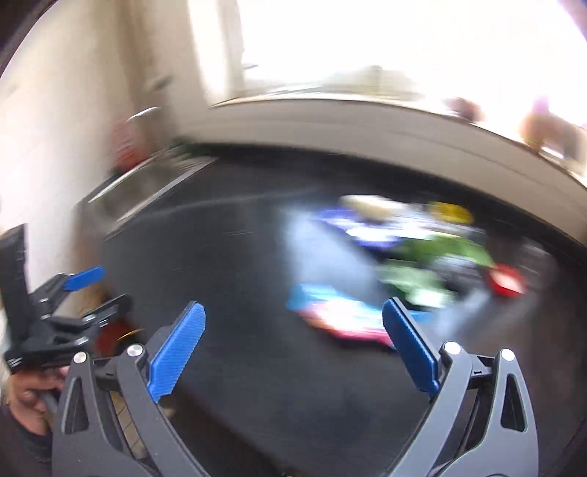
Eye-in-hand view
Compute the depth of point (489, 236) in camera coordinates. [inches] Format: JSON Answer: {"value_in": 12.4}
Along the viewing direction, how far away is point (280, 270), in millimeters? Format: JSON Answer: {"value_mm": 320}
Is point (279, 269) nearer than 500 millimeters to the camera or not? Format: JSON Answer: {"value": true}
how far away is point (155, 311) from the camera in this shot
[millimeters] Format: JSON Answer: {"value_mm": 280}
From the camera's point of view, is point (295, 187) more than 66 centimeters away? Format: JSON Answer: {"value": false}
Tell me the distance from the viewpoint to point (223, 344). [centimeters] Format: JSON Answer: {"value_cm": 24.4}
